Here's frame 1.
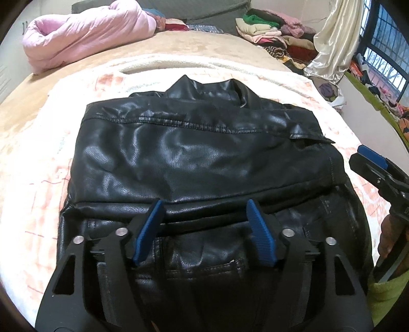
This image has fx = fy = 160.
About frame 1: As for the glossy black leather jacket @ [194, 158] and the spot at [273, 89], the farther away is the spot at [273, 89].
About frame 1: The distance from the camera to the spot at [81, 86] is 26.3cm.
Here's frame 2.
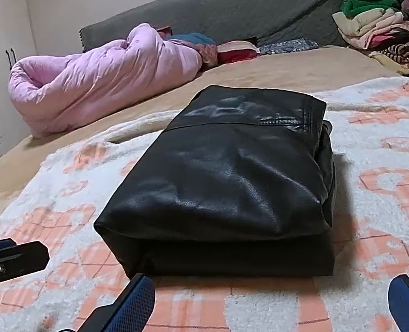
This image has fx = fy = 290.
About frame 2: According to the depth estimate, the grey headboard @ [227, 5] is 190.1cm from the camera.
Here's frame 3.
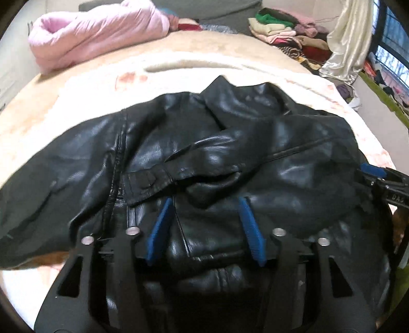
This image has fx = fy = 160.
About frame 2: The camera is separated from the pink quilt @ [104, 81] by 110.5cm.
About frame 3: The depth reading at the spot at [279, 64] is 62.1cm.
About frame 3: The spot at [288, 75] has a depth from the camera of 47.8cm.
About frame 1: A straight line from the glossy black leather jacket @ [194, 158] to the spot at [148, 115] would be 7.9cm long.
